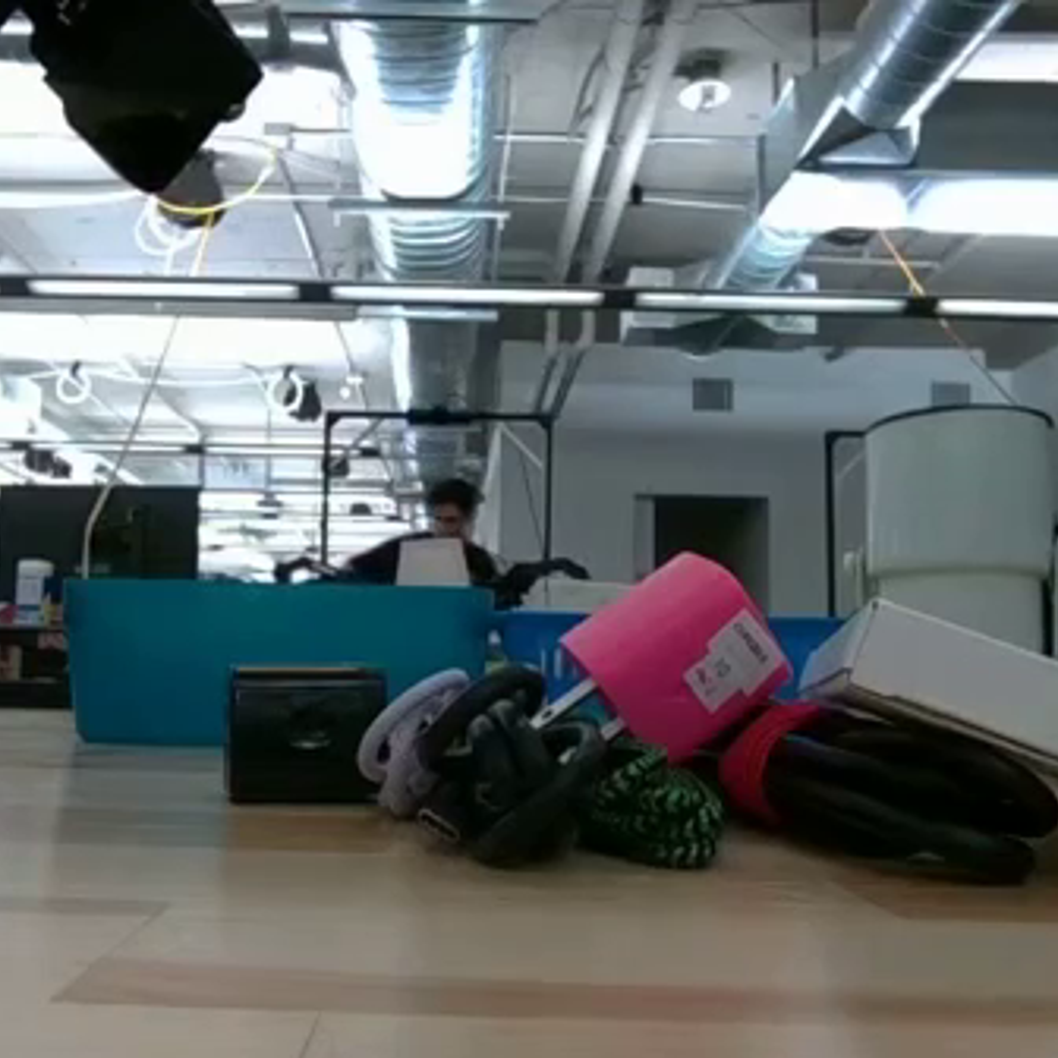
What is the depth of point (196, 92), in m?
0.277
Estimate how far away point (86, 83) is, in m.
0.293
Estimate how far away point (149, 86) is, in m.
0.281
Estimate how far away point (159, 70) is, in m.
0.278
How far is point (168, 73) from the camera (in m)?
0.276
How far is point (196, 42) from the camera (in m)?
0.275
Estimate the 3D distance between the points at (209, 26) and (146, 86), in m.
0.024
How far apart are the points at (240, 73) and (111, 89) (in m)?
0.048
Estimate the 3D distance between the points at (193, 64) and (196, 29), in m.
0.012
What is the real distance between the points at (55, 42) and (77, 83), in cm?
2.2
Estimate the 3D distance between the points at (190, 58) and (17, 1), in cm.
6.7
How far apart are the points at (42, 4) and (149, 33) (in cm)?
4.5
